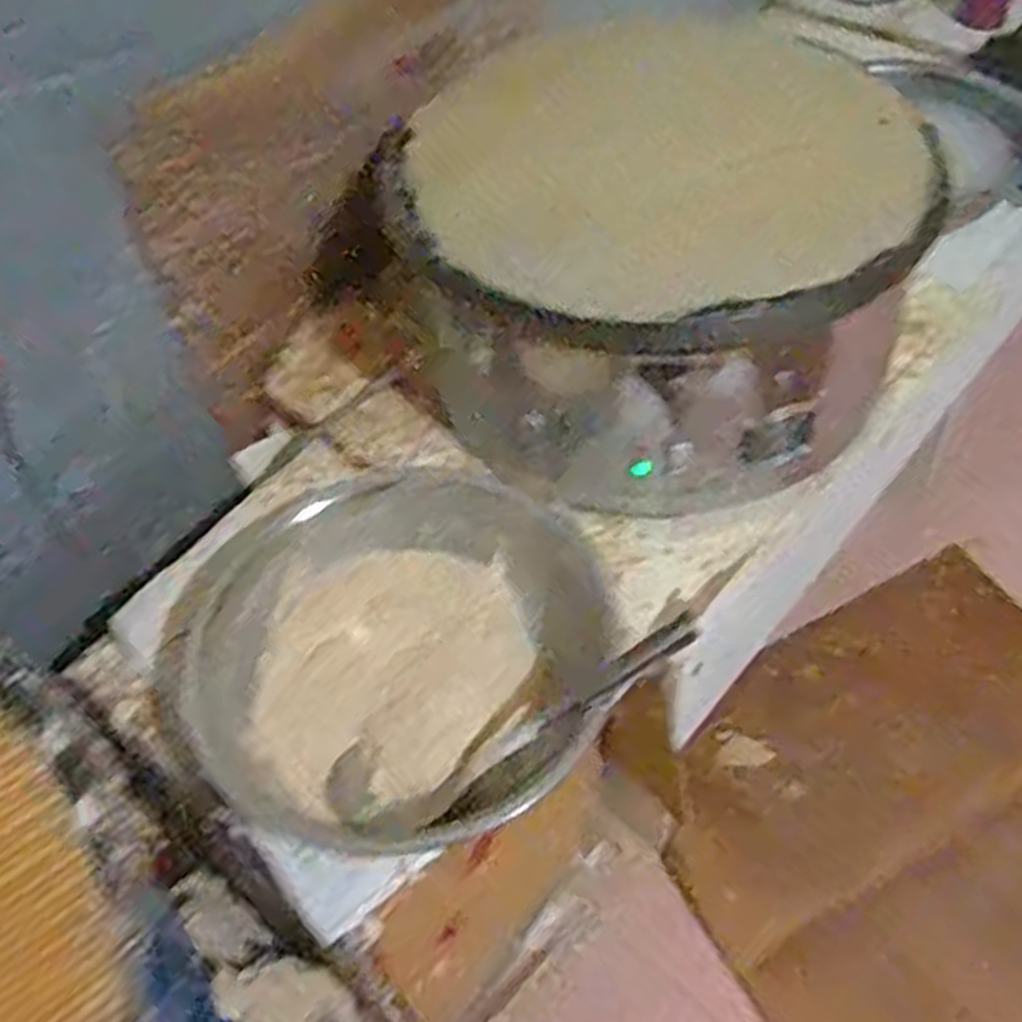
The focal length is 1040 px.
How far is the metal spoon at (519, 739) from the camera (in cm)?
88.7
